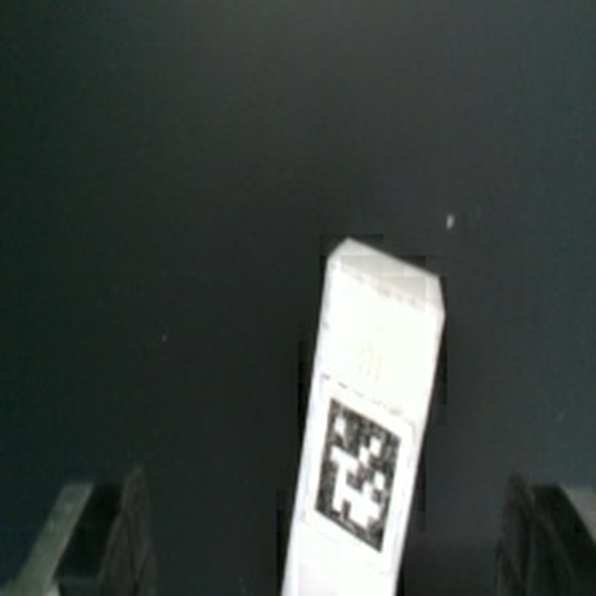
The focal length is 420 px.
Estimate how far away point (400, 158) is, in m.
0.134
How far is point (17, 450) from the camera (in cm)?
19.0
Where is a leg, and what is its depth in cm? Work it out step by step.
Pixel: (365, 400)
Opposite edges: (307, 416), (423, 431)
Span in pixels = √((423 − 307)² + (431 − 416)²) = 117 px
Real span ≈ 3.1 cm
Distance = focal length × real span ÷ span in pixels = 420 × 3.1 ÷ 117 = 11.1 cm
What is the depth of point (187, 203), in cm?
15.5
